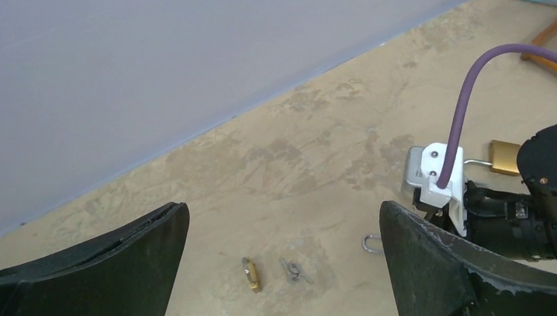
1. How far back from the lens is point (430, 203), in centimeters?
26.1 centimeters.
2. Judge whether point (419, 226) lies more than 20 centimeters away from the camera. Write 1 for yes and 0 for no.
0
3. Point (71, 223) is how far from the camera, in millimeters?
481 millimeters.
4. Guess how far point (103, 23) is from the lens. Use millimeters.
352 millimeters.
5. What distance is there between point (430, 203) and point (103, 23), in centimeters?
36.1 centimeters.
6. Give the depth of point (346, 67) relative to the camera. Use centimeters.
57.7 centimeters.
